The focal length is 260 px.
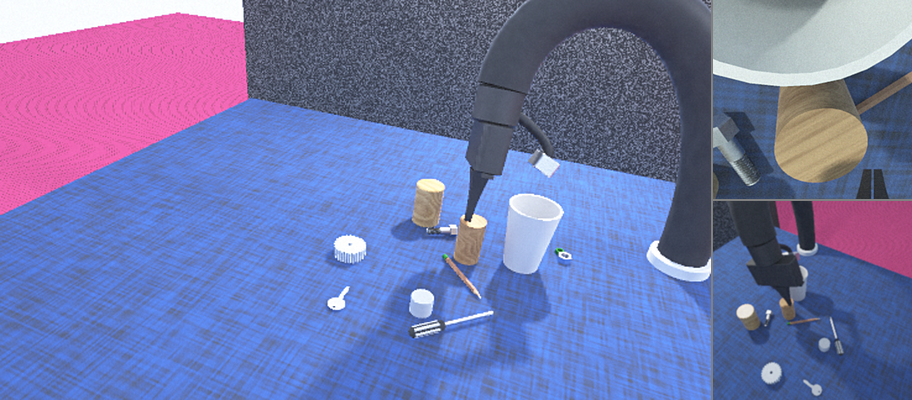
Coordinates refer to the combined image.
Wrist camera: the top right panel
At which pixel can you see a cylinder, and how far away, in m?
[818,131], 0.112 m

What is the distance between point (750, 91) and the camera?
178 mm

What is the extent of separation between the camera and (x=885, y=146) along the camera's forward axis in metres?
0.21

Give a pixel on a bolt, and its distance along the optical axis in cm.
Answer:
(726, 142), 17.3 cm

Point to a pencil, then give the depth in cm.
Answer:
[901,83], 17.4 cm

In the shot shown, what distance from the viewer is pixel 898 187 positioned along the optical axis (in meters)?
0.23

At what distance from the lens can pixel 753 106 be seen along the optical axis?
18.4cm

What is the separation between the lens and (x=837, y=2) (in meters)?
0.10
